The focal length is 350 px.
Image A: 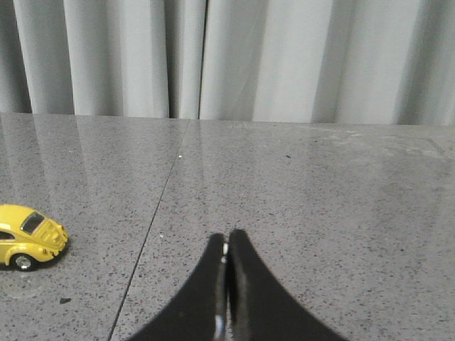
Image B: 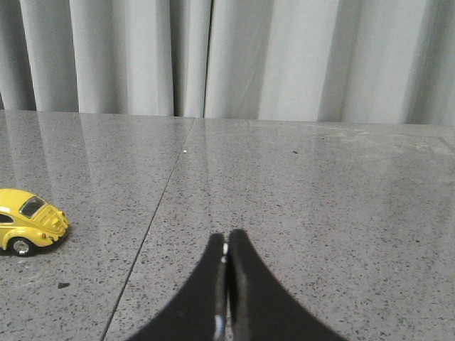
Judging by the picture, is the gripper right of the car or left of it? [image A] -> right
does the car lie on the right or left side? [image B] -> left
